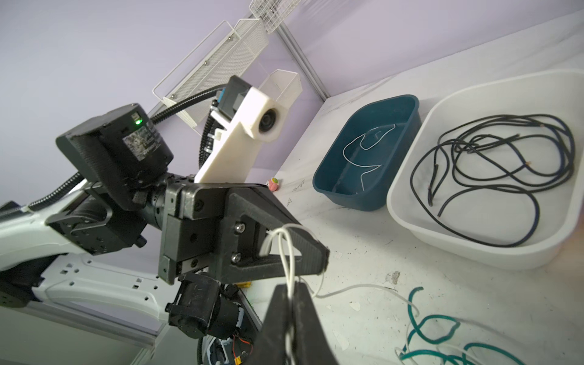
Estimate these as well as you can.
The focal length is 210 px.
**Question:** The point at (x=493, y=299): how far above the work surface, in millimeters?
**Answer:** 0 millimetres

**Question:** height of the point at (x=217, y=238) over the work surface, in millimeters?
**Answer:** 249 millimetres

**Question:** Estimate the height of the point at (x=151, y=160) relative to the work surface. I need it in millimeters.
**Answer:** 313 millimetres

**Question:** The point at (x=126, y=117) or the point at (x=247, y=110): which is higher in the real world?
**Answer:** the point at (x=126, y=117)

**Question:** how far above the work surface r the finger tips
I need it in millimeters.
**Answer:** 237 millimetres

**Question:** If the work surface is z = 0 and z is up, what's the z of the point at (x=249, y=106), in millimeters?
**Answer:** 291 millimetres

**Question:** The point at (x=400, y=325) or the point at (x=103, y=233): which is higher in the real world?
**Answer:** the point at (x=103, y=233)

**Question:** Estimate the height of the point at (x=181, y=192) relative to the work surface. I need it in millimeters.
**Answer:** 288 millimetres

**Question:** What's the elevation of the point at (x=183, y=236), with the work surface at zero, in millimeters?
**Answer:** 271 millimetres

